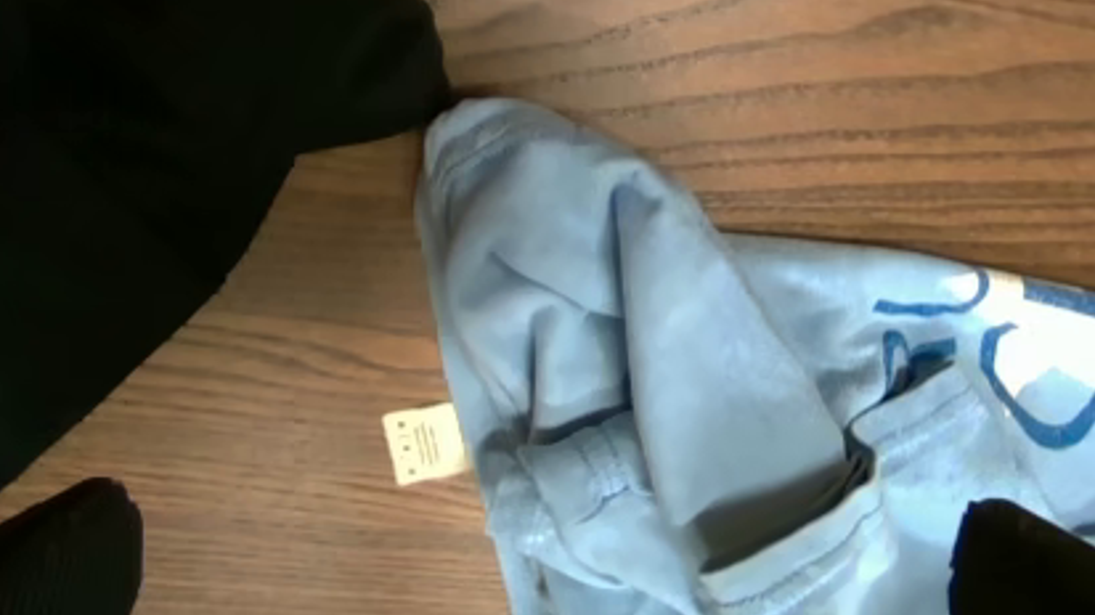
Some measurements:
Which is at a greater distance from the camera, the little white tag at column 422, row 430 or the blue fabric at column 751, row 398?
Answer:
The little white tag.
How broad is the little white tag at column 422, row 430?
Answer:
2.2 centimetres.
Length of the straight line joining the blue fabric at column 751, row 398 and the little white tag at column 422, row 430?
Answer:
10.5 centimetres.
